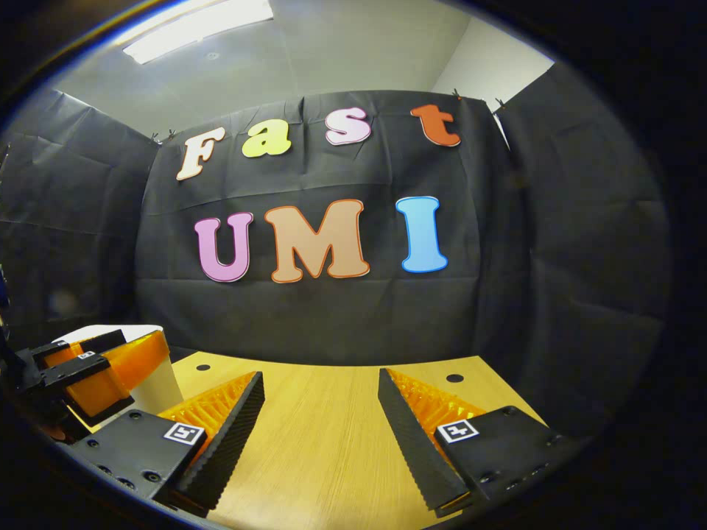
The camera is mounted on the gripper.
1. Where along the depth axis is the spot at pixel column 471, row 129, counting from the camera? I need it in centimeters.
80.4 cm
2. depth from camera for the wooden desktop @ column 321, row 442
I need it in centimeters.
33.8 cm
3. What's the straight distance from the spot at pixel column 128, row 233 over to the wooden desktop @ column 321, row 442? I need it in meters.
1.328 m
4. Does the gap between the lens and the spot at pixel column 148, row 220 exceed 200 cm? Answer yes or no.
No
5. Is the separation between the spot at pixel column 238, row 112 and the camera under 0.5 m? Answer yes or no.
No
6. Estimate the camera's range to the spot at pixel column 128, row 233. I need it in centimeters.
82.6 cm
